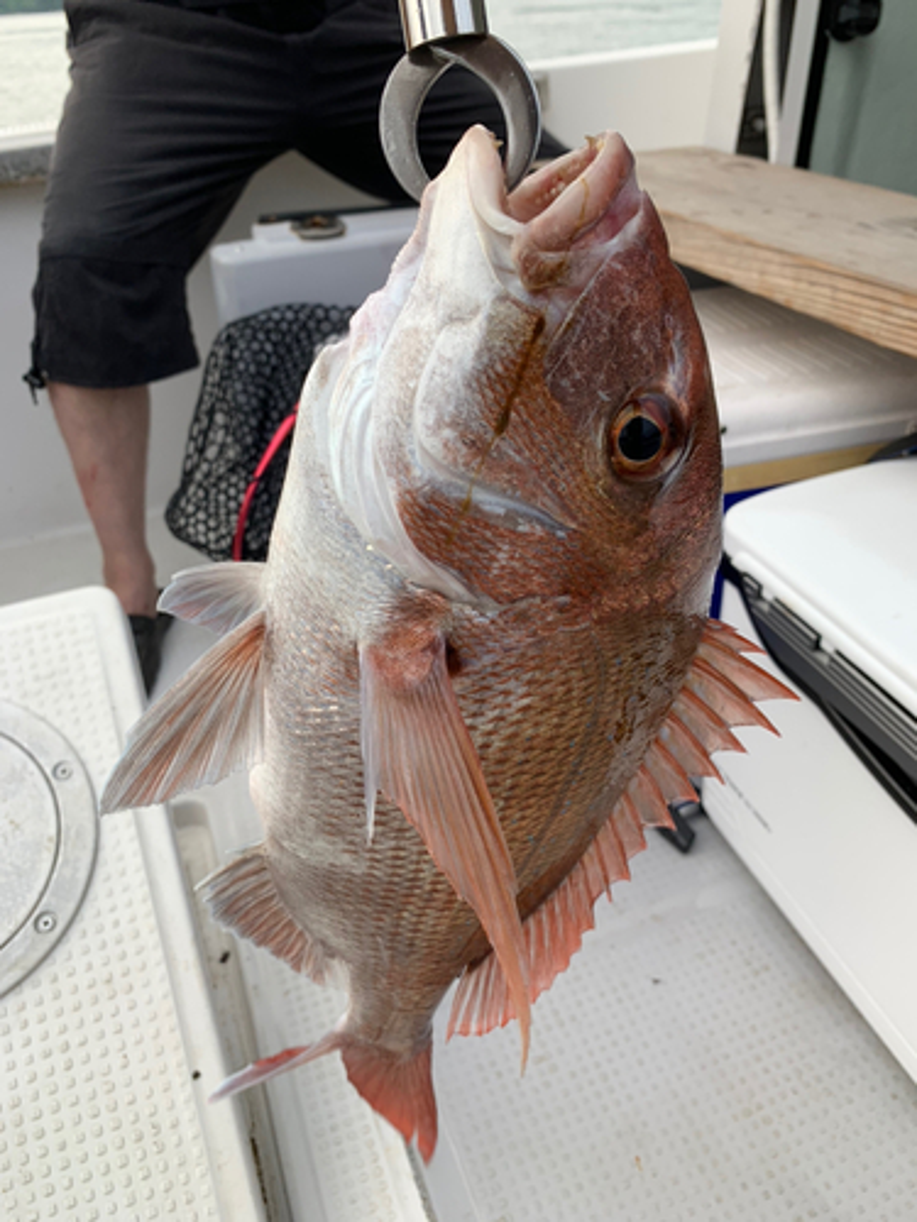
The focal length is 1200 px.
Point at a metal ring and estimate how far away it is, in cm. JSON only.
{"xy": [421, 84], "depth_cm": 38.2}
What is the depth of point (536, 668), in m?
0.451
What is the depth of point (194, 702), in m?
0.495
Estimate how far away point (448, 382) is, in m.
0.401
